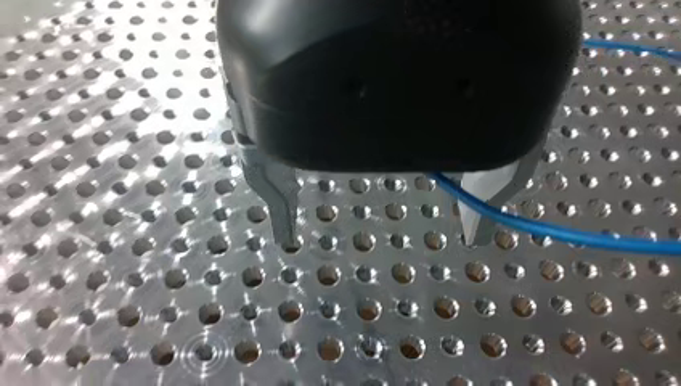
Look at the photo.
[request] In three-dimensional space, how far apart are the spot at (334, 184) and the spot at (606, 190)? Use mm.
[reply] 117 mm
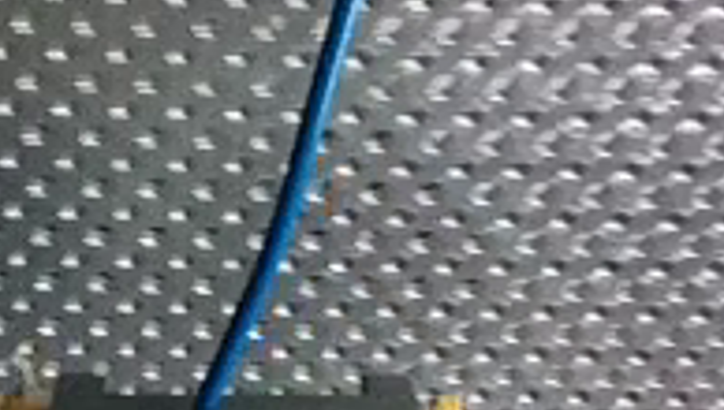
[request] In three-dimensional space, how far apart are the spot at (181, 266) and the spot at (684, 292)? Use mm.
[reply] 194 mm
